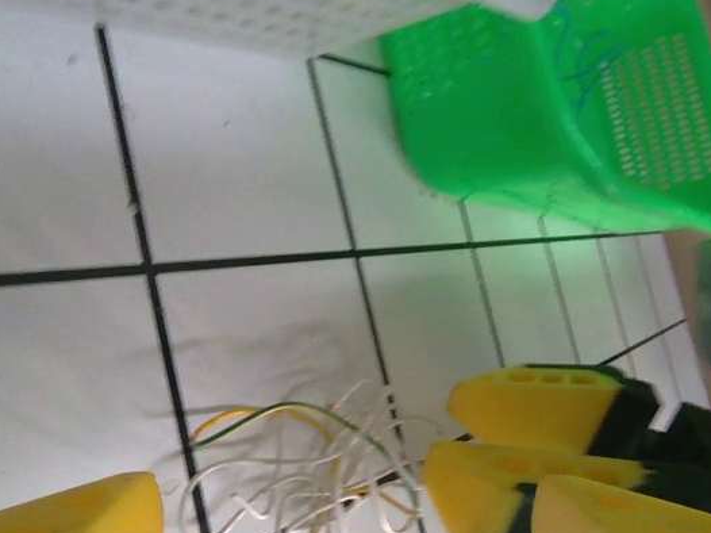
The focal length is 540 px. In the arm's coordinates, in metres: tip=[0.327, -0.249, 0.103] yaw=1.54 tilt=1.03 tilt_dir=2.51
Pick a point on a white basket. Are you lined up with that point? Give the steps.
White basket: pixel (288, 15)
Where the gripper would land, going straight down: (129, 494)
Gap right in the picture ≈ 0.014 m
Gap up in the picture ≈ 0.155 m
Picture right, in the arm's axes = (cos(yaw), sin(yaw)) = (cos(1.54), sin(1.54)) = (0.031, 1.000)
Picture up, in the arm's axes = (-sin(yaw), cos(yaw)) = (-1.000, 0.031)
Move = gap right * picture right + gap up * picture up = 0.014 * (0.031, 1.000) + 0.155 * (-1.000, 0.031) = (-0.155, 0.019) m
Target = tip + move = (0.327, -0.249) + (-0.155, 0.019) = (0.172, -0.230) m
Distance to move = sqrt((-0.155)^2 + 0.019^2) = 0.156 m
Lined up (within 0.02 m)? 0.156 >= 0.02, so no
